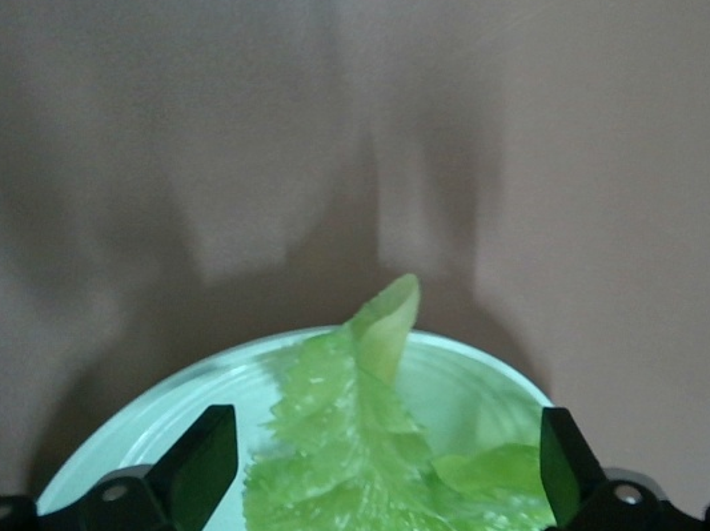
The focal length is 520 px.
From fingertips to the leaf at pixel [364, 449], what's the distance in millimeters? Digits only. 11
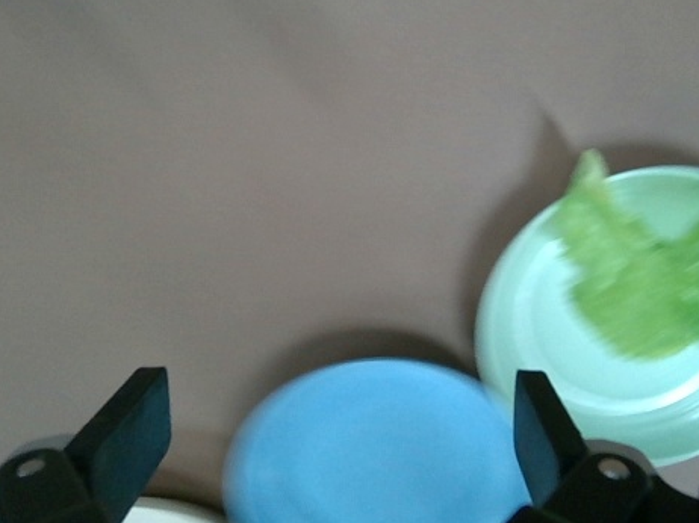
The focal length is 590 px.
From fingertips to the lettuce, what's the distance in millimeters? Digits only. 256
